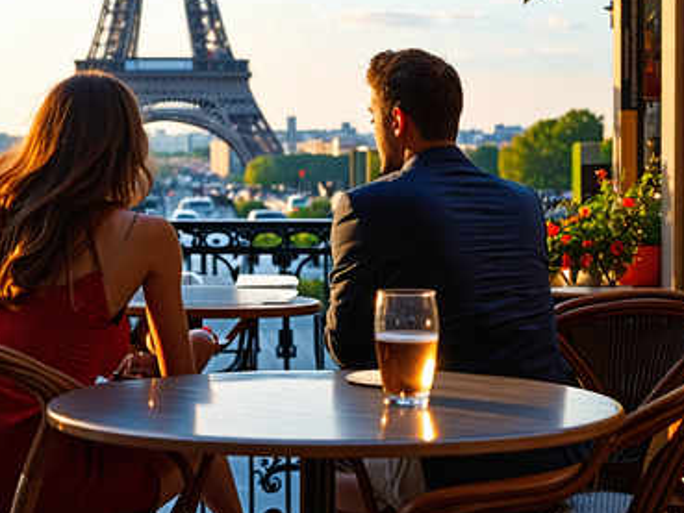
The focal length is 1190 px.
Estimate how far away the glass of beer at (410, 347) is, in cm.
168.0
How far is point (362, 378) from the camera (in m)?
1.972
